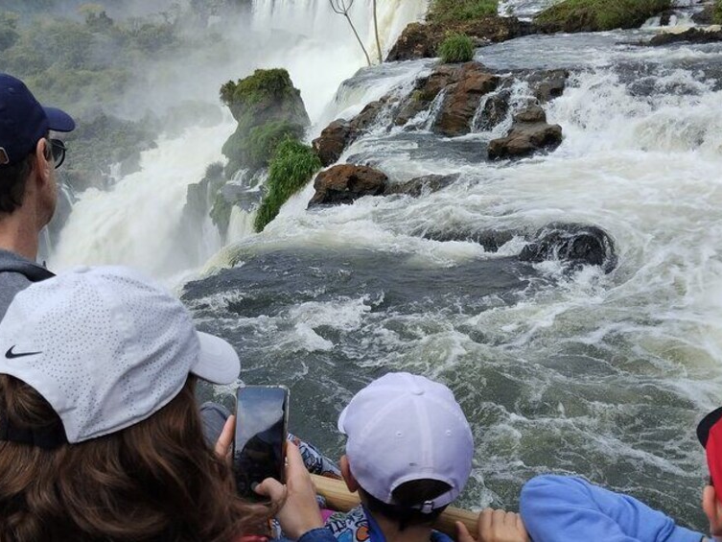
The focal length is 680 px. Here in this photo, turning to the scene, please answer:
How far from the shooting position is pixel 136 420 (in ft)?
3.49

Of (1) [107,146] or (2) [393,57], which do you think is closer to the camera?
(2) [393,57]

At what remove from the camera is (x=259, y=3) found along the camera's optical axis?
36246mm

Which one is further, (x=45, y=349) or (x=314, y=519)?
(x=314, y=519)

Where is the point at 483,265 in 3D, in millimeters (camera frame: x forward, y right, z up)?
(7220, 1310, 61)

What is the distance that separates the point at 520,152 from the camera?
33.5ft

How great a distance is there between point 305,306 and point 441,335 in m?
1.66

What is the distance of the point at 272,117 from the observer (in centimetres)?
1721

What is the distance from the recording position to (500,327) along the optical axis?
232 inches

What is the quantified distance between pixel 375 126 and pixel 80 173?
14.9m

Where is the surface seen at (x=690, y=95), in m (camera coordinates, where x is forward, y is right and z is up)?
(10.12, 4.94, 2.63)

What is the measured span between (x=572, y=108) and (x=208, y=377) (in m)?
10.8

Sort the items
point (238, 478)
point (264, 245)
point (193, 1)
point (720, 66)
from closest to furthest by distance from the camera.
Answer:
point (238, 478), point (264, 245), point (720, 66), point (193, 1)

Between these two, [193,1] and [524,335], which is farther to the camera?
[193,1]

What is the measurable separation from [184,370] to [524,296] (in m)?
5.56

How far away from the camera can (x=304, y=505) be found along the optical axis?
1456mm

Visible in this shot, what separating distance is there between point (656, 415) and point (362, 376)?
2.16 metres

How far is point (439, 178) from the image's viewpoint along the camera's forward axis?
9557 mm

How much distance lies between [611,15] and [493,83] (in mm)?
7349

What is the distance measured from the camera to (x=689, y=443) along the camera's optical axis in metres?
4.27

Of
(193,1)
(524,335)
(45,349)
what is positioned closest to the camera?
(45,349)

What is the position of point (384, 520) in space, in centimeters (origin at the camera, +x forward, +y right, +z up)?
(156, 5, -57)

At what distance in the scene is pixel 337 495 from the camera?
1.71 m
